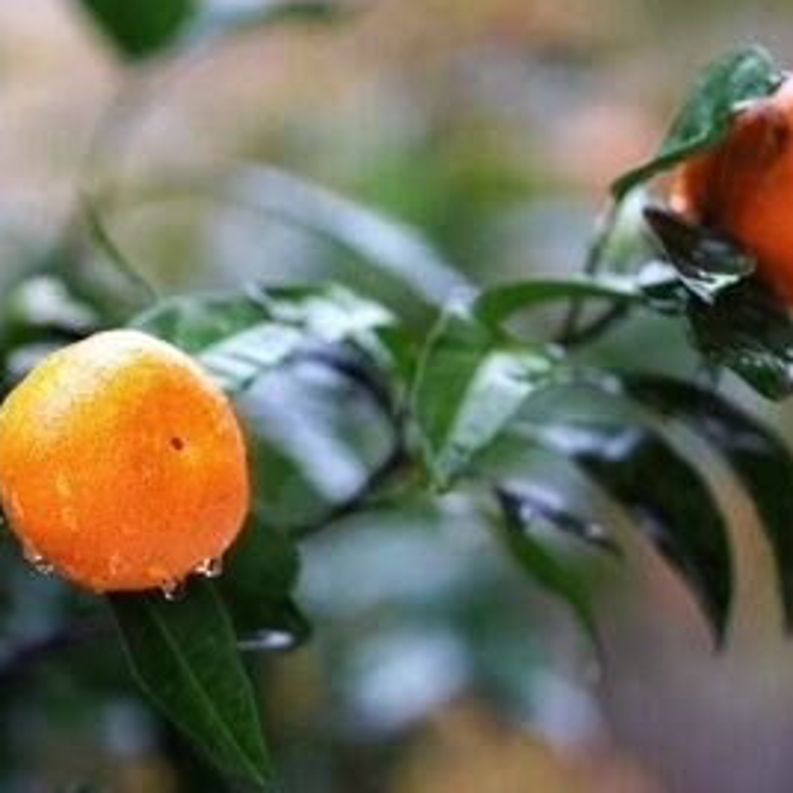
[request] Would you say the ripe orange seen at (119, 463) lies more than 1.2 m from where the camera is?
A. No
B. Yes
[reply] A.
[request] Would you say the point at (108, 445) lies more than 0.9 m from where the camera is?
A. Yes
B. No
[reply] B.
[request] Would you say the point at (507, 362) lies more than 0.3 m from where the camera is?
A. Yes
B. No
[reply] A.
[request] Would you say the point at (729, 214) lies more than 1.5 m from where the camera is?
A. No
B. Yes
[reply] A.
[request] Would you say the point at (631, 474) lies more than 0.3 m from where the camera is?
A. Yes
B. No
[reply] A.
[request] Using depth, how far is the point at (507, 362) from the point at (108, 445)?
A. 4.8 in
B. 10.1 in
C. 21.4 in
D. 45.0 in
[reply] A.
